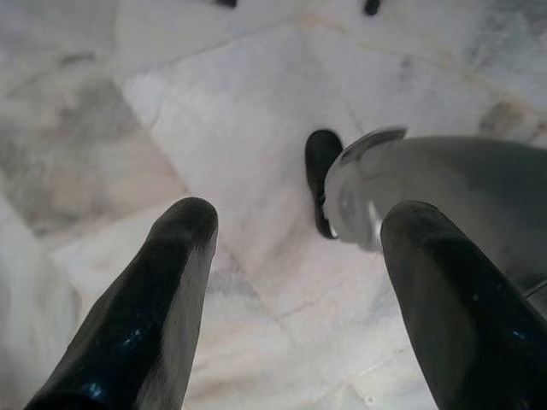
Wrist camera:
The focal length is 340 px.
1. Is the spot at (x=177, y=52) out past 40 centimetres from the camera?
Yes.
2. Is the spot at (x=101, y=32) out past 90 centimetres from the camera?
No.
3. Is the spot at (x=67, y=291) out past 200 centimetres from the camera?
No.
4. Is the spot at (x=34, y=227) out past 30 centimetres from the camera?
Yes.
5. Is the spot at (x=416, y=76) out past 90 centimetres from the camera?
No.
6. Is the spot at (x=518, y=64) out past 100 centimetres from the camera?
No.
